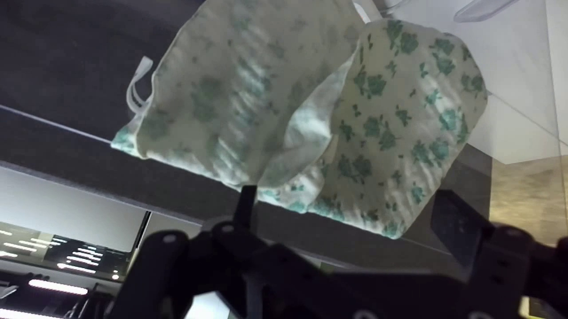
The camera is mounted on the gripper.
Tell me the distance from the camera to the spot at (147, 301). Reply in plain English.
0.081 meters.
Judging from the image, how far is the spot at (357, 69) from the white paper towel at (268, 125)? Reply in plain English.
I can't find the white paper towel in this picture.
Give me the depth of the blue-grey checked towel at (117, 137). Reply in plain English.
No blue-grey checked towel in view, so I can't say.
Where in the image can you see the towel?
(386, 119)
